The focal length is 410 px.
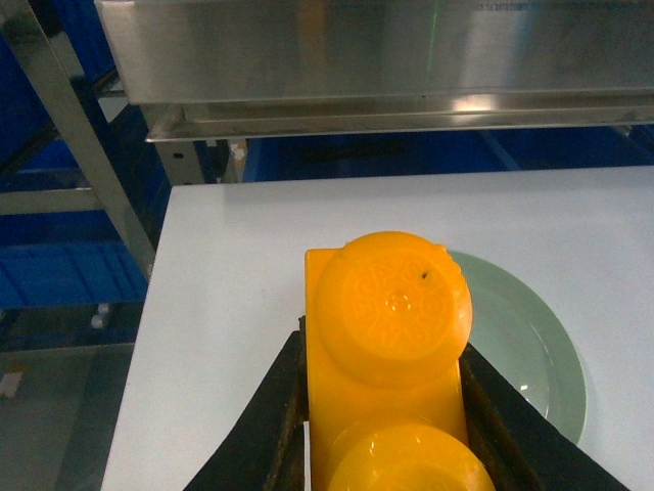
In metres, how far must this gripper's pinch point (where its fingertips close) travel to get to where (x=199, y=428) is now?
0.21

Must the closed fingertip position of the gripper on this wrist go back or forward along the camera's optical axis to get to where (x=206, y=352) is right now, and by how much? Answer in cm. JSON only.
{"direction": "forward", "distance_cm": 19.8}

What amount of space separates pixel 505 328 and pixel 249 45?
0.27 meters

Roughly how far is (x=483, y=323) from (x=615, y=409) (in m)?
0.10

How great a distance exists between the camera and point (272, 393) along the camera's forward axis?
0.07 meters

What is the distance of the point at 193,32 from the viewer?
0.27 meters

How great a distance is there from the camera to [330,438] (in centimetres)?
7.4

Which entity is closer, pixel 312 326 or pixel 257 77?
pixel 312 326

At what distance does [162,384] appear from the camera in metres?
0.28

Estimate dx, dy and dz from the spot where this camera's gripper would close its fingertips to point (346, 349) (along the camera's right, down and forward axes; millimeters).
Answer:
(-7, -6, -27)

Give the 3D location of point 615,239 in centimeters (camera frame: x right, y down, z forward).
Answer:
(25.8, -1.3, 38.0)

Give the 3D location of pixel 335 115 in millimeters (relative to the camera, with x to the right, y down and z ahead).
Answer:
(0, -115, 342)

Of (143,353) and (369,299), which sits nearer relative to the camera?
(369,299)

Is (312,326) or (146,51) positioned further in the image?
(146,51)

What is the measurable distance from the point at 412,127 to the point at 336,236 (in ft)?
0.37

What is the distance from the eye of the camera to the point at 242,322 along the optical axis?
1.030 ft

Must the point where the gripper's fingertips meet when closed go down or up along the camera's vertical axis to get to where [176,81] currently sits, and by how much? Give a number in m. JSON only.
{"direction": "up", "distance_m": 0.144}

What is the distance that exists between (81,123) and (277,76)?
0.851 feet

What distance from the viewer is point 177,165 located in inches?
18.80

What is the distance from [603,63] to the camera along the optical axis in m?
0.32

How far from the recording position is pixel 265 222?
38.0 cm

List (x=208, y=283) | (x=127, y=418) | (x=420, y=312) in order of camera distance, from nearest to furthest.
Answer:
1. (x=420, y=312)
2. (x=127, y=418)
3. (x=208, y=283)

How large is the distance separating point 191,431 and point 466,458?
0.24 meters

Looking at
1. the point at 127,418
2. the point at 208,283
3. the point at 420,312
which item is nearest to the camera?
the point at 420,312

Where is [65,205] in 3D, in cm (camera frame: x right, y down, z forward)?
(-33.7, -6.1, 51.7)

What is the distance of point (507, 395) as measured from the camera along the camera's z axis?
7.5 cm

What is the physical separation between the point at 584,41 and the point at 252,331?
32.5cm
